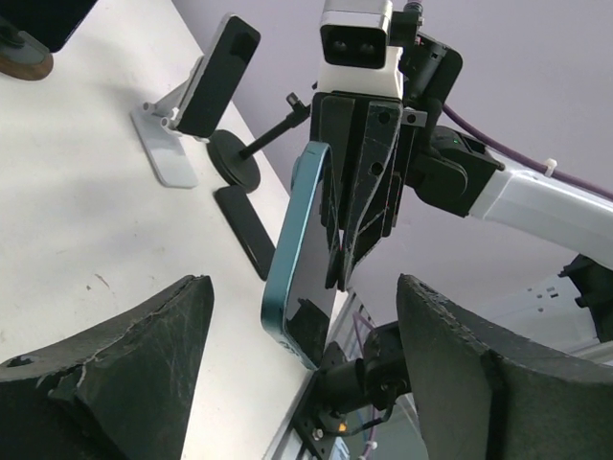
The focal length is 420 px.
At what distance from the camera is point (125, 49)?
22.43 inches

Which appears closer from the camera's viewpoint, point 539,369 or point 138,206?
point 539,369

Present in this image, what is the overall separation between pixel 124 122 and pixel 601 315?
562 millimetres

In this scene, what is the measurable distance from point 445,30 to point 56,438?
0.791 metres

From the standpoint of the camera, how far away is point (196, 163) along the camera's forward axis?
580mm

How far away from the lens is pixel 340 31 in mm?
252

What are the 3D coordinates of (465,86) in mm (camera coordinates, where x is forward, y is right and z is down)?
(713, 272, -246)

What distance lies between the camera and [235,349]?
46.2cm

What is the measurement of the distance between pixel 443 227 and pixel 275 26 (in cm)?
49.9

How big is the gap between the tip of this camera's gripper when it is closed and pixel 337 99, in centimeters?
16.3

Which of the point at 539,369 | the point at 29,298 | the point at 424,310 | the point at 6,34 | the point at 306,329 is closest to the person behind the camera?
the point at 539,369

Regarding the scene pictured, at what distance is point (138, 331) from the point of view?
0.093m

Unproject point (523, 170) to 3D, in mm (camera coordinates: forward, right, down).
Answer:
(371, 194, -54)

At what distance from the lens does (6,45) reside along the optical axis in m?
0.379

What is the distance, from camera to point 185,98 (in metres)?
0.471

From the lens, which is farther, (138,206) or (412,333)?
(138,206)

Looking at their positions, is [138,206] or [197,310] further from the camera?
[138,206]

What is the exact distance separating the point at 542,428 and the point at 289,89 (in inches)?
31.98

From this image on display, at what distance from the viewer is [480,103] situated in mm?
716

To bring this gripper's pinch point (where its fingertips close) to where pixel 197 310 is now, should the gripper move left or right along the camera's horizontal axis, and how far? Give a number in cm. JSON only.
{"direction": "left", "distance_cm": 3.3}

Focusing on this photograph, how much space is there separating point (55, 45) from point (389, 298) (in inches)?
27.55

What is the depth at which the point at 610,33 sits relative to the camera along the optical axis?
63.5 centimetres

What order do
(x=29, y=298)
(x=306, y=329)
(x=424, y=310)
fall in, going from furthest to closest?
(x=29, y=298) > (x=306, y=329) > (x=424, y=310)

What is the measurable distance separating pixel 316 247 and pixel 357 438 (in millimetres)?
524

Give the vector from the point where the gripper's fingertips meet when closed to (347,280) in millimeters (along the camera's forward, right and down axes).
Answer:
(111, 27, 12)

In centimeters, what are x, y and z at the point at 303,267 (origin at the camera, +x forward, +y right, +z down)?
(14.4, -0.1, 1.3)

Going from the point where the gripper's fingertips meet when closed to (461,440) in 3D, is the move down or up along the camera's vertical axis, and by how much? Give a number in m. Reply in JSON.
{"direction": "down", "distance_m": 0.025}
